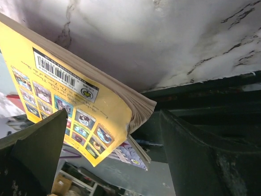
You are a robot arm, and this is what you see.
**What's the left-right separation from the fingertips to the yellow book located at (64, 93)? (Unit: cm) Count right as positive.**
-3.9

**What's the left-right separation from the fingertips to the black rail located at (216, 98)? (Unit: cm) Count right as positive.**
7.4

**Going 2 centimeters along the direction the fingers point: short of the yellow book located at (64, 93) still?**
Nope.

